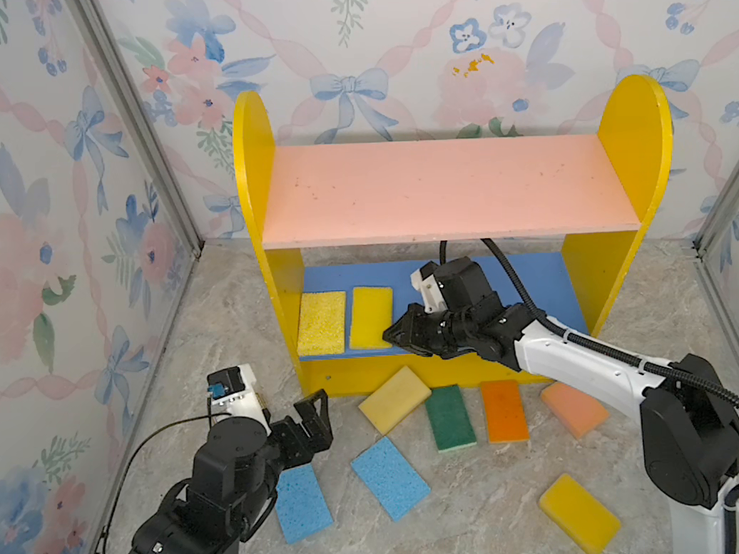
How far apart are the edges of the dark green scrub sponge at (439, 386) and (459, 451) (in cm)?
12.0
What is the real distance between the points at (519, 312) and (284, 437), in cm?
32.9
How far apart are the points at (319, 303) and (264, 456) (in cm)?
42.0
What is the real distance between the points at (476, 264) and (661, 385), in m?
0.280
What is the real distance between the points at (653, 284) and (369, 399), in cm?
67.0
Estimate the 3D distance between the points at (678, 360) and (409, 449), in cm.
54.9
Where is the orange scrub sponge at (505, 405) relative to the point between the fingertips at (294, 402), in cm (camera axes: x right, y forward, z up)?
32.6, 22.9, -5.0
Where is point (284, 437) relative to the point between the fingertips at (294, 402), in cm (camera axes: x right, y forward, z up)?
1.3, -10.4, -2.1
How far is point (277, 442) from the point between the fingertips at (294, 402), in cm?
10.8
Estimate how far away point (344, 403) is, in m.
0.975
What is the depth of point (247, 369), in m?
0.644
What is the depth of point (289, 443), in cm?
63.2
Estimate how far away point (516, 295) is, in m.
0.664
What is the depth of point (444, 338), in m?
0.773
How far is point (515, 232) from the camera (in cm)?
68.6
